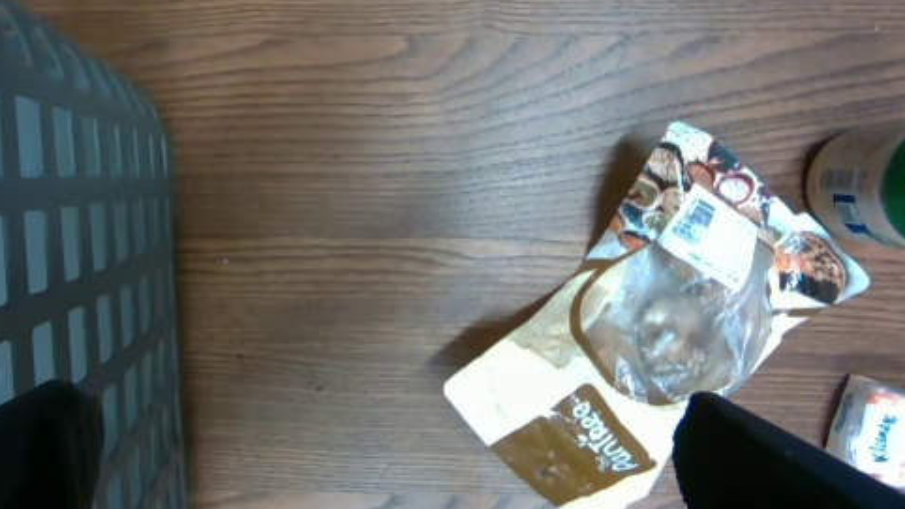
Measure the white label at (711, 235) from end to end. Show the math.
Physical size ≈ 4.8 cm
Edge pixels: (676, 213), (750, 261)
Apparent size = √((750 - 676)² + (261 - 213)²) = 88 px
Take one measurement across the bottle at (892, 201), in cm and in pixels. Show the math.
Physical size ≈ 6.3 cm
Edge pixels: (892, 124), (892, 245)
Apparent size = 245 - 124 = 121 px
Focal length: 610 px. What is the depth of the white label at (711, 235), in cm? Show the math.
Depth = focal length × physical size / apparent size = 610 × 4.8 / 88 = 33.3 cm
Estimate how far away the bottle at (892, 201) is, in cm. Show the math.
Depth = focal length × physical size / apparent size = 610 × 6.3 / 121 = 31.8 cm
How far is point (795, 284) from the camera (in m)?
0.346
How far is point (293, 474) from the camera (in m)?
0.386
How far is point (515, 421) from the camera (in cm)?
33.0
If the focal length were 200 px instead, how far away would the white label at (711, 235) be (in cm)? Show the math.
Depth = focal length × physical size / apparent size = 200 × 4.8 / 88 = 10.9 cm
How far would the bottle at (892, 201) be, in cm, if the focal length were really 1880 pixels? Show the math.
Depth = focal length × physical size / apparent size = 1880 × 6.3 / 121 = 97.9 cm
